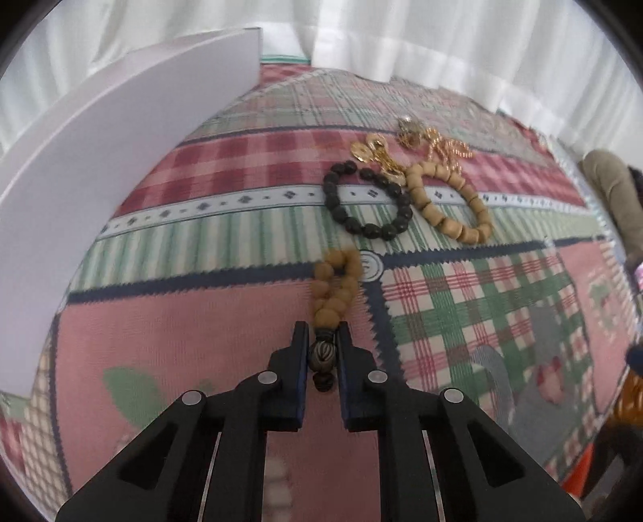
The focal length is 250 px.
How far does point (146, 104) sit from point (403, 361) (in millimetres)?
278

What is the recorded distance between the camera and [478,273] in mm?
164

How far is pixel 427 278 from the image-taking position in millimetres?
157

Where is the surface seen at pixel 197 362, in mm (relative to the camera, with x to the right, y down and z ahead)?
(-67, 53, 117)

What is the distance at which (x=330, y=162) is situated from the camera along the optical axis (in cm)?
20.5

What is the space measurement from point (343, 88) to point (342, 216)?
0.273m

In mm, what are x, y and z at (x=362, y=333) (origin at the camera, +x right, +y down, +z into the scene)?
(24, 38, 136)

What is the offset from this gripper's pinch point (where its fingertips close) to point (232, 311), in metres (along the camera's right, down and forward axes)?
(-0.049, -0.009, 0.003)

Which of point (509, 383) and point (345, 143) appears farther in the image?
point (345, 143)

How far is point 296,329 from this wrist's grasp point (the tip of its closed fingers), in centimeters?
2.4

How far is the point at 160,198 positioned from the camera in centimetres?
17.1

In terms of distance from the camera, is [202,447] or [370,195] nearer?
[202,447]

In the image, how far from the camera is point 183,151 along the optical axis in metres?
0.203

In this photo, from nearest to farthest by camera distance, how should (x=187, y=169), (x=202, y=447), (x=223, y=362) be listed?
(x=202, y=447)
(x=223, y=362)
(x=187, y=169)

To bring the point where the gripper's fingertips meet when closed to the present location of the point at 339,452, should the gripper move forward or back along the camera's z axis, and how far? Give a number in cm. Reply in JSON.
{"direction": "back", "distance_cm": 2.9}

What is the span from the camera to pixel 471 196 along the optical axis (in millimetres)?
198

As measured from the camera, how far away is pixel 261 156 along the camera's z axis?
0.202 meters

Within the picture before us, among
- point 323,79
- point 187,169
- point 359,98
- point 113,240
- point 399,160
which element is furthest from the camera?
point 323,79

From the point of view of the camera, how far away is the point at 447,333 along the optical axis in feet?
0.456

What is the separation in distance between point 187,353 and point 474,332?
0.589 feet

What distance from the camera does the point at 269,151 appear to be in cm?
20.7

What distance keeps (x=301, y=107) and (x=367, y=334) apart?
26.9 centimetres

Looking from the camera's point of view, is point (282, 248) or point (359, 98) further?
point (359, 98)

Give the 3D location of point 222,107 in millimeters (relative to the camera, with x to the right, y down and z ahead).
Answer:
(-121, -199, 248)

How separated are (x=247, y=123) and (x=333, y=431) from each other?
28.6 cm

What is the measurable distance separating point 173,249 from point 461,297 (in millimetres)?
202

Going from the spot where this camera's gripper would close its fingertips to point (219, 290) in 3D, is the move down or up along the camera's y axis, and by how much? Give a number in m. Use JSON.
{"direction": "up", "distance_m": 0.020}
